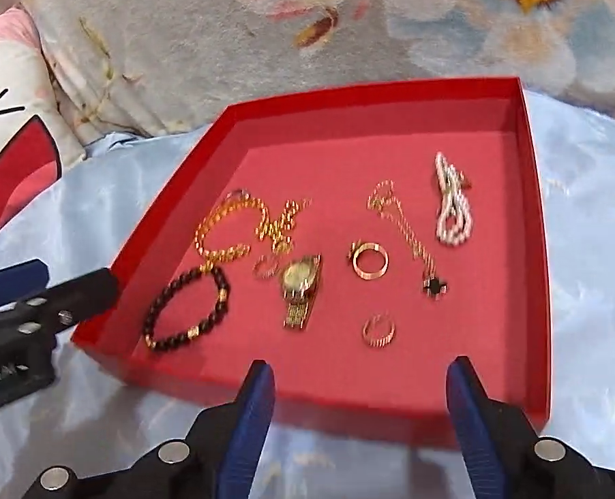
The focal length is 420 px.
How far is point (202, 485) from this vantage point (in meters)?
0.07

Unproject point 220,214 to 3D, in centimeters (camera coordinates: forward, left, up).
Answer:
(32.5, 6.8, 2.7)

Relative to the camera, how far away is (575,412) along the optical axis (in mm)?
158

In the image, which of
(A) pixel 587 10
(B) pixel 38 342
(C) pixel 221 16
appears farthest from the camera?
(C) pixel 221 16

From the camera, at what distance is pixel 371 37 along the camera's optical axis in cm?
35.2

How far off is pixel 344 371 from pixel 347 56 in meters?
0.30

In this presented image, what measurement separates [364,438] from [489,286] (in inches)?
4.09

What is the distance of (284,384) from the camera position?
0.696 feet

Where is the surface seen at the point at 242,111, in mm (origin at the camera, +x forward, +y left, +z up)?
(356, 59, 121)

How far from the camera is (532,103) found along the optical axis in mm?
309

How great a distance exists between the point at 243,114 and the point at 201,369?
22.5cm

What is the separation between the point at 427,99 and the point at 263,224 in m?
0.15

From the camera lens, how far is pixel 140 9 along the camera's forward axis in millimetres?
391

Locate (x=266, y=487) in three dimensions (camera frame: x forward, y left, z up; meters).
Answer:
(0.174, 0.022, -0.110)

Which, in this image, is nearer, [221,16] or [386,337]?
[386,337]

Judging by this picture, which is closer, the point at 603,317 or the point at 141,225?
the point at 603,317

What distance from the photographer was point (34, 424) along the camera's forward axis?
0.23 metres

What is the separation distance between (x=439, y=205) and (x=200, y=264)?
0.558ft

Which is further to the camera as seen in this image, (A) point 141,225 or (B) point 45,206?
(B) point 45,206

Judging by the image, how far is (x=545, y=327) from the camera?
0.456 feet

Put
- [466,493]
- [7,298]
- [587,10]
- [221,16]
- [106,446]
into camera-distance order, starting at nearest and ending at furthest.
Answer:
[466,493], [7,298], [106,446], [587,10], [221,16]

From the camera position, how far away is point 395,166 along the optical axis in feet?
0.99

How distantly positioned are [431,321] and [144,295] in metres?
0.19
